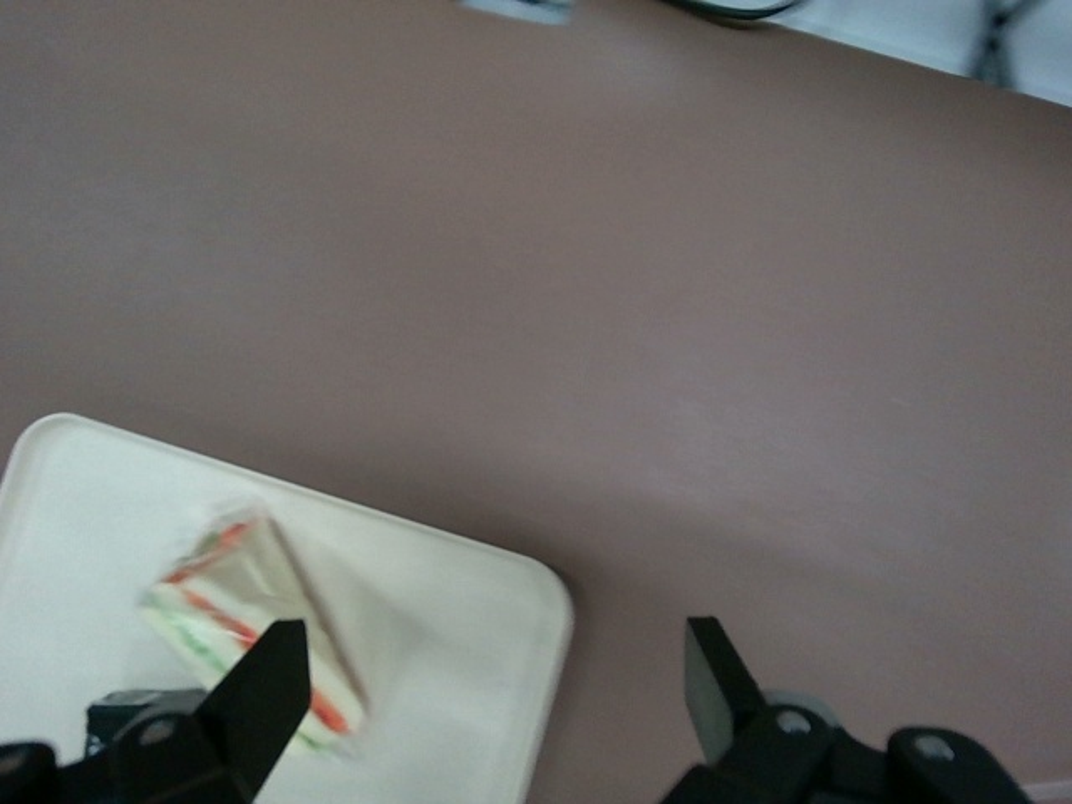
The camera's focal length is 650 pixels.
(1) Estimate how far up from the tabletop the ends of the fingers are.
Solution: I'd estimate 23.3 cm.
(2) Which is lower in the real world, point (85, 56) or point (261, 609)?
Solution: It's point (85, 56).
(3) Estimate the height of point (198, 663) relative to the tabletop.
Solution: Its height is 1.6 cm.
